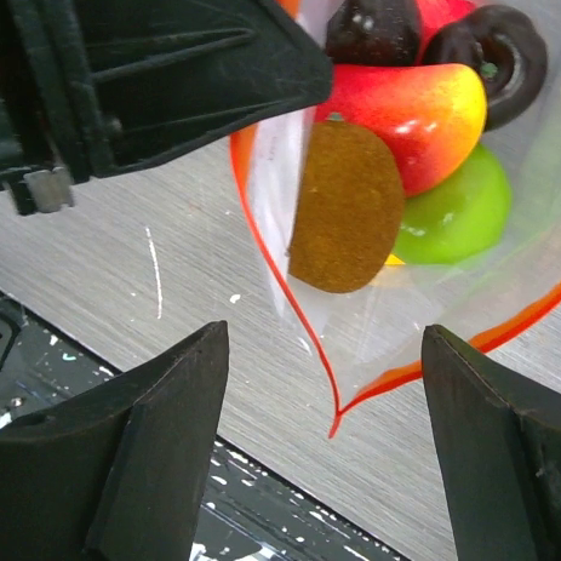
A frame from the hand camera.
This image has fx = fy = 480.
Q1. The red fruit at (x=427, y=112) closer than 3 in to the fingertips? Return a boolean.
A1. False

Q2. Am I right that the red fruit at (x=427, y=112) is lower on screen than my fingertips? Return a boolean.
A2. False

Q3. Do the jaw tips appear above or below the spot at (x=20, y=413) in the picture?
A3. Above

